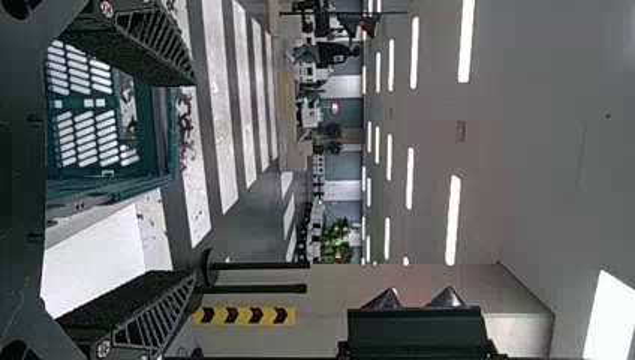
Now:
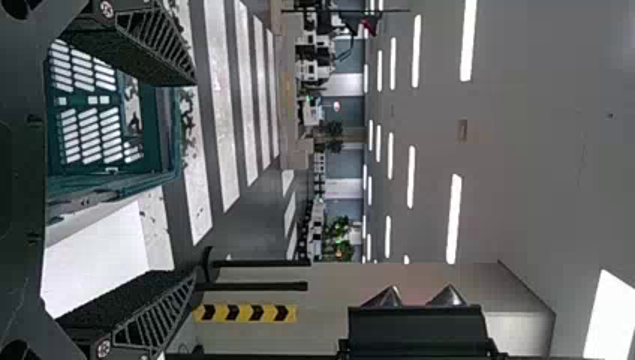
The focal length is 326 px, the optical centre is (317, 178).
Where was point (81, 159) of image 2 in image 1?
[77, 162]
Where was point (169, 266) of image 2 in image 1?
[169, 267]
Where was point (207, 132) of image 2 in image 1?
[205, 134]
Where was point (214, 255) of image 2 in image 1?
[214, 258]
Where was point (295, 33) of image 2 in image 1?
[294, 35]
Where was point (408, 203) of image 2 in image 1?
[407, 204]
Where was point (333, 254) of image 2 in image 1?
[332, 256]
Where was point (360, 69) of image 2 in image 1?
[358, 71]
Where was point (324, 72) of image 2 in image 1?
[322, 74]
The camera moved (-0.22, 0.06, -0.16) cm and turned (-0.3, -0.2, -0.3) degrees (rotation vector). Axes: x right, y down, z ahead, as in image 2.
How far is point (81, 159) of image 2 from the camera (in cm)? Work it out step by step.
Same point in image 1: (77, 162)
Lens distortion: small
Corrected for the turn = (77, 162) rotated by (0.3, 0.2, 0.3) degrees = (79, 159)
Parallax in x = 79 - 81 = -2 px, too small to triangulate
Depth ≈ 39.5 cm
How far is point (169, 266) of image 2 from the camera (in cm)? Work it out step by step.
Same point in image 1: (169, 267)
Lens distortion: small
Corrected for the turn = (169, 267) rotated by (0.3, 0.2, 0.3) degrees = (170, 264)
Parallax in y = 264 - 266 = -2 px, too small to triangulate
Depth ≈ 213.3 cm
